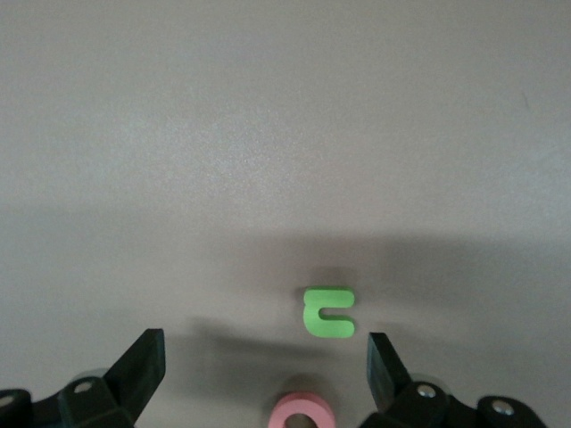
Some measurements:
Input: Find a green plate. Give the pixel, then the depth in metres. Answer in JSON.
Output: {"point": null, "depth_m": null}
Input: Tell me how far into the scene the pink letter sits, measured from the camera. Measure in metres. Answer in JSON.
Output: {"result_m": 0.167}
